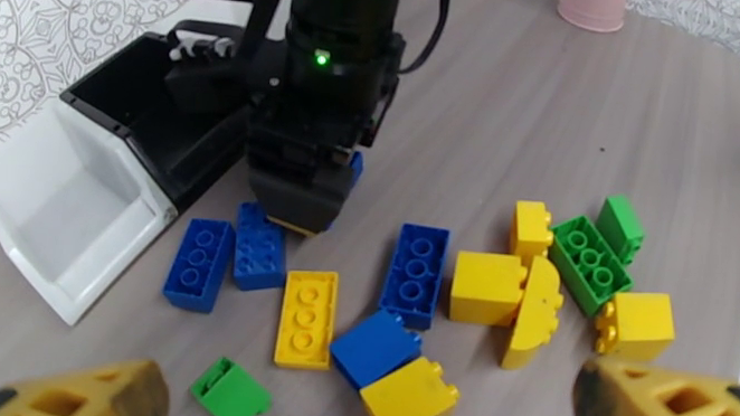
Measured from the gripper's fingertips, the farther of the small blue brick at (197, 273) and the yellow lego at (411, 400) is the small blue brick.
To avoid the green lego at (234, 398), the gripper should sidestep right.
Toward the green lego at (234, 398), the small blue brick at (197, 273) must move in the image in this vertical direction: down.
